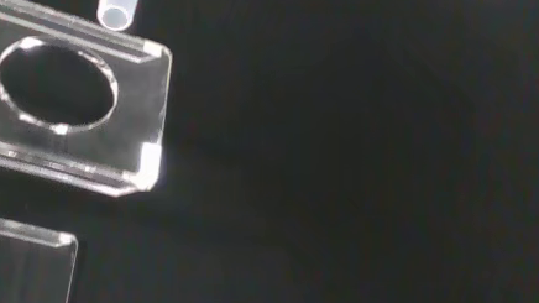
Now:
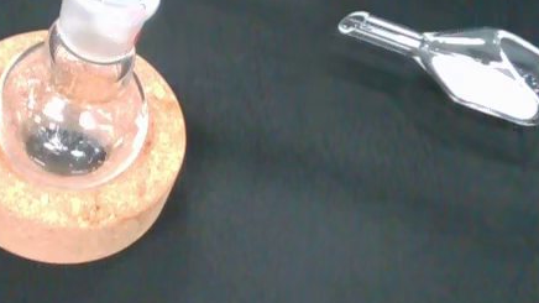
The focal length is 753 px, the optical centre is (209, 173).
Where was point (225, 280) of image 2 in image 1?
out of view
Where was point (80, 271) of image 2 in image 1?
out of view
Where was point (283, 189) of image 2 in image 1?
out of view
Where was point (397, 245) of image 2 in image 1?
out of view
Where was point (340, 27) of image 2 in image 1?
out of view
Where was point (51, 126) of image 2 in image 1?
out of view
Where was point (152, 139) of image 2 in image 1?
out of view
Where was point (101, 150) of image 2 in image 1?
out of view
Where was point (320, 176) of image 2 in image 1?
out of view
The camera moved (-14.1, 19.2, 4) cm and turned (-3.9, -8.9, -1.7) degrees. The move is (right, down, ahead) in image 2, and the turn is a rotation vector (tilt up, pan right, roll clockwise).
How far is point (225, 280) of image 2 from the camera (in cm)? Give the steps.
Same point in image 1: out of view, so can't triangulate
Estimated depth ~ 26.9 cm
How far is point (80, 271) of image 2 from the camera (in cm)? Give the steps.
Same point in image 1: out of view, so can't triangulate
Estimated depth ~ 25.6 cm
